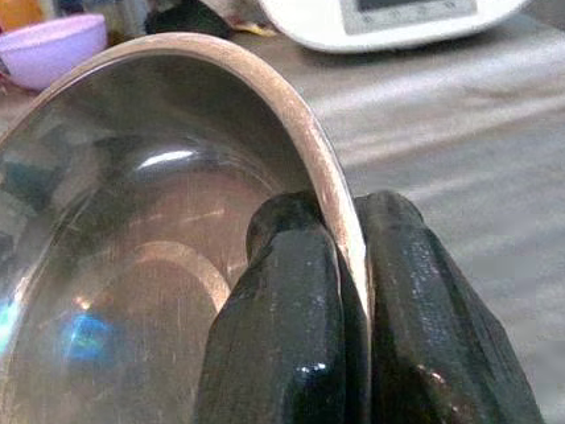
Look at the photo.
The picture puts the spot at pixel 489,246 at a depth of twenty-four centimetres.
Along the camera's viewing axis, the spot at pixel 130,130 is sixteen centimetres out.
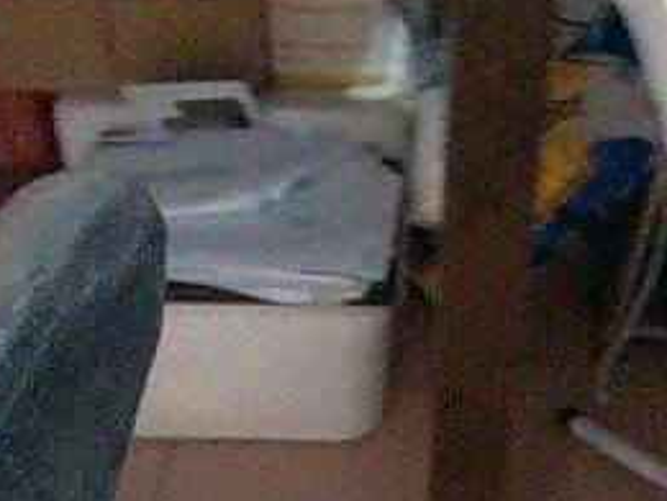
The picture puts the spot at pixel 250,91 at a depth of one hundred seven centimetres.
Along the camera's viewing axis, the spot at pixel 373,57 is one hundred fourteen centimetres out.
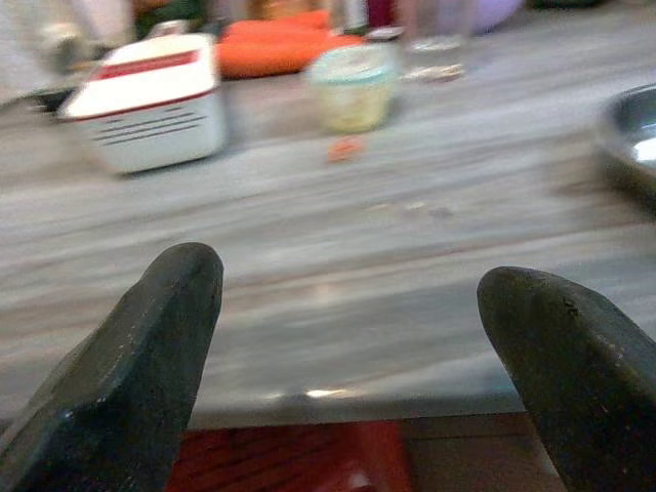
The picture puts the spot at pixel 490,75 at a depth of thirty-six centimetres.
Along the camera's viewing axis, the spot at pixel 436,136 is twenty-eight centimetres out.
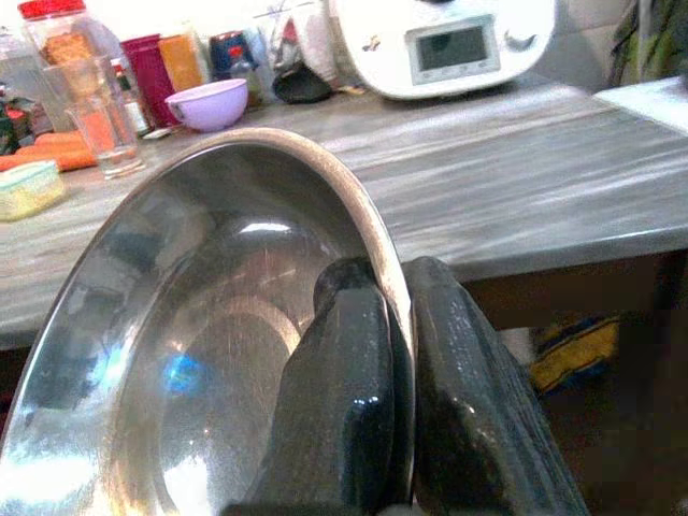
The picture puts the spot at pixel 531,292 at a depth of twenty-eight centimetres.
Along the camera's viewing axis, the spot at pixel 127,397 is seventeen centimetres out.
